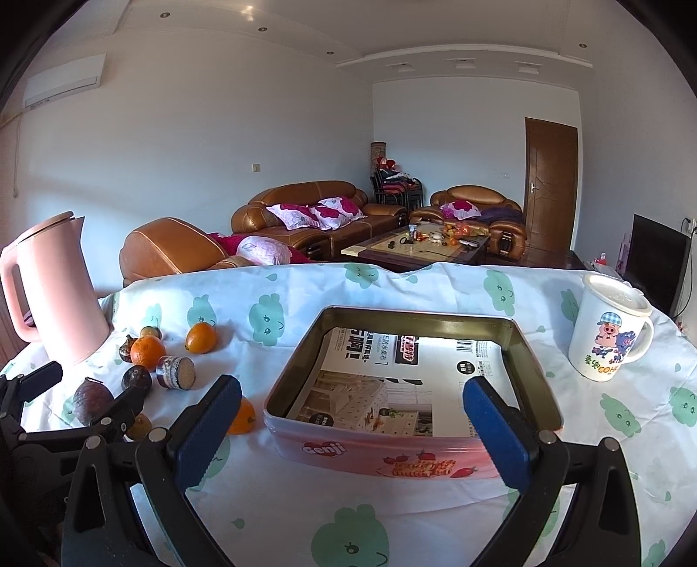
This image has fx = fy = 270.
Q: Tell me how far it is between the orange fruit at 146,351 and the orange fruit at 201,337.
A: roughly 7.1 cm
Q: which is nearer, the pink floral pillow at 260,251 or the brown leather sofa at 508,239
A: The pink floral pillow is closest.
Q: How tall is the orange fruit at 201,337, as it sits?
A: It stands 2.6 cm high.
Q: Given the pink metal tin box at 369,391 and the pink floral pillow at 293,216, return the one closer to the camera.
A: The pink metal tin box is the nearer one.
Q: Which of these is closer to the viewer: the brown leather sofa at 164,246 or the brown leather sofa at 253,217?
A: The brown leather sofa at 164,246, by the look of it.
